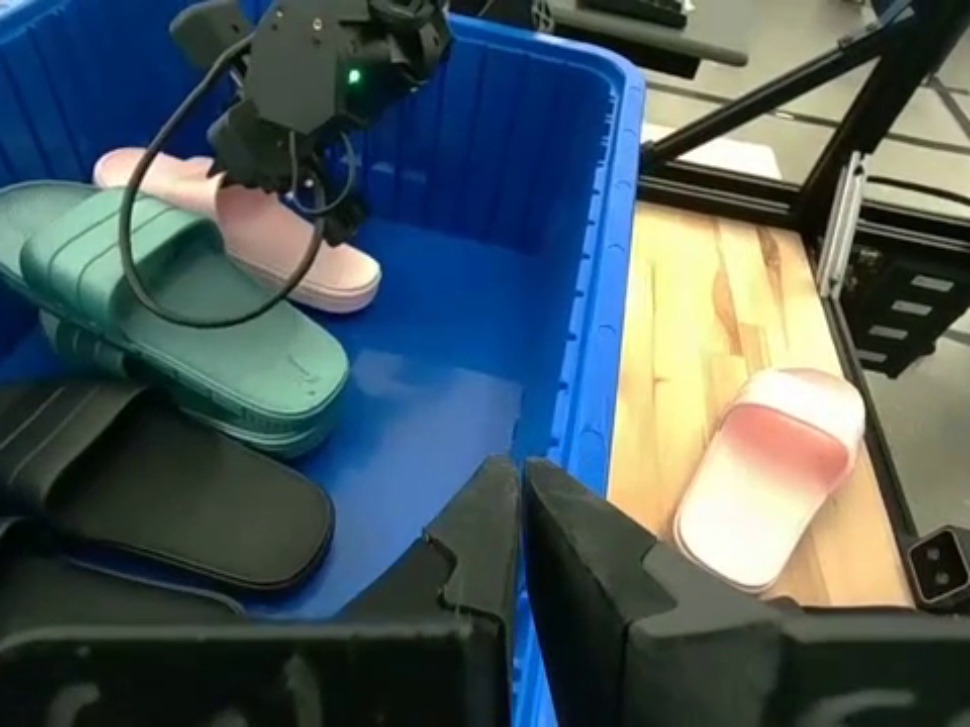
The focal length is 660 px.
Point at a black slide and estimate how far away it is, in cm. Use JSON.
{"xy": [75, 453], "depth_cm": 37.0}
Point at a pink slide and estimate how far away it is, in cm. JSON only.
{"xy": [781, 455], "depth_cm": 48.2}
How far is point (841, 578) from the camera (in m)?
0.464
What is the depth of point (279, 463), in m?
0.457
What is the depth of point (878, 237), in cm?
72.9
